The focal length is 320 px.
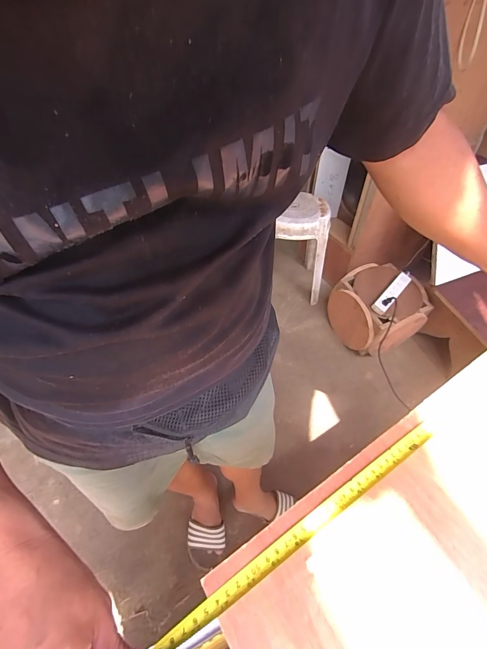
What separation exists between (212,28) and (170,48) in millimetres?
24

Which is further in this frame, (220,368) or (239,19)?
(220,368)

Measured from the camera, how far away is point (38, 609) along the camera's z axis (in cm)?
20.2

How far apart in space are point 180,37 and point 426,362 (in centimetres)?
159.5

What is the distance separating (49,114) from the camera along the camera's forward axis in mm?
145

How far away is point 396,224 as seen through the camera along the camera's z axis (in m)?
1.582

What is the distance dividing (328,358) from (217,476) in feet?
2.220

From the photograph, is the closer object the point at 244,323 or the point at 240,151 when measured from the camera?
the point at 240,151

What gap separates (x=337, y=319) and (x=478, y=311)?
1.731ft

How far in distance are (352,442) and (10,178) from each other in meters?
1.300

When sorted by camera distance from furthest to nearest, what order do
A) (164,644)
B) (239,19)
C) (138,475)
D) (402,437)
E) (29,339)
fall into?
(138,475), (402,437), (164,644), (29,339), (239,19)

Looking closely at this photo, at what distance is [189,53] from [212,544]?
46.31 inches

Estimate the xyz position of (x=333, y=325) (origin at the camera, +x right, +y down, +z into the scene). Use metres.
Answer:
(0.417, 0.007, 1.479)

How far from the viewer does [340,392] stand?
132.0 centimetres

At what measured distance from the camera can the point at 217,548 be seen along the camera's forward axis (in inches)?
39.15

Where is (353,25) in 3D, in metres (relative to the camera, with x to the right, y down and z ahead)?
(0.067, -0.181, 0.192)

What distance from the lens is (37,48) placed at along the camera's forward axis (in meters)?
0.132

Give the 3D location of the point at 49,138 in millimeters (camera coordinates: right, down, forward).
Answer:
(-91, -87, 148)

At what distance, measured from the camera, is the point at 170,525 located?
1.054m

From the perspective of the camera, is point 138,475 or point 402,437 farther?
point 138,475

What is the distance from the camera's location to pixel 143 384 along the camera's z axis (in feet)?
0.806

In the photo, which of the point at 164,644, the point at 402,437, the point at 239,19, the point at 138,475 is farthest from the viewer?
the point at 138,475

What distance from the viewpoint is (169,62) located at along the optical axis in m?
0.155
